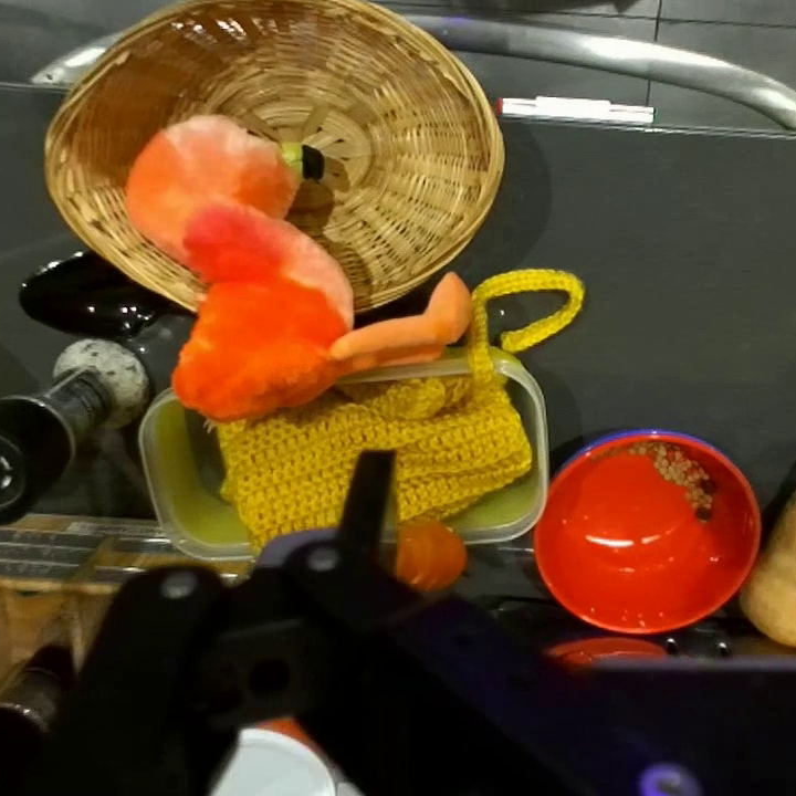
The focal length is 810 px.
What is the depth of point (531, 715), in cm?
7.9
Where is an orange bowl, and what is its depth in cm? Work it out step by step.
Location: (641, 565)
Edges: (547, 498), (750, 567)
Span in pixels = √((750 − 547)² + (567 − 498)²) = 214 px
Physical span ≈ 13.8 cm
Distance = focal length × physical span / span in pixels = 810 × 13.8 / 214 = 52.2 cm
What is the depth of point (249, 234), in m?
0.390
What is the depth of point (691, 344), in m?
0.516
